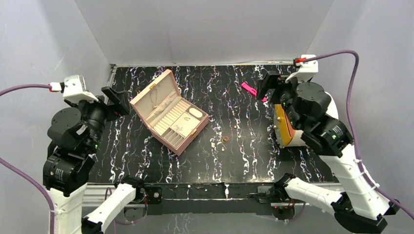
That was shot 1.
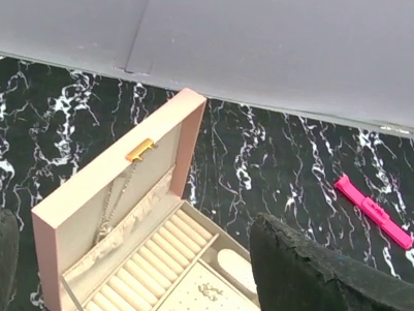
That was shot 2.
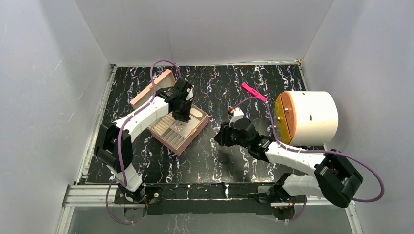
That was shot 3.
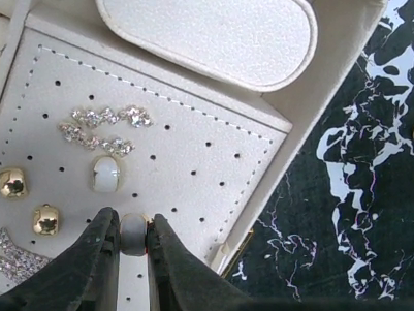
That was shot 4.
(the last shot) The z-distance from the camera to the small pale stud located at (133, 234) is 5.3 inches.
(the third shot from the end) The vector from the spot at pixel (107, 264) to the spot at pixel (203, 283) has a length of 4.8 inches.
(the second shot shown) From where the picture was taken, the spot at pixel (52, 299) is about 16.9 inches away.
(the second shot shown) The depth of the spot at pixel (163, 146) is 19.5 inches.
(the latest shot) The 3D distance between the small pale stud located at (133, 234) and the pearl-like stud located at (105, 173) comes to 1.2 inches.
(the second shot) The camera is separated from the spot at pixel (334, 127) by 37.4 inches.
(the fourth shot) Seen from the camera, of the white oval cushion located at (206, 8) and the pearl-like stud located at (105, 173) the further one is the pearl-like stud.
